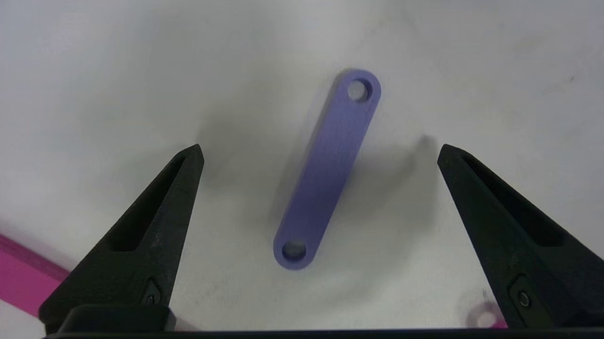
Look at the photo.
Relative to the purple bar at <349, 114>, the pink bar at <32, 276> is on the left in the image.
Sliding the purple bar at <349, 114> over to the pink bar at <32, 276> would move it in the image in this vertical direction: down.
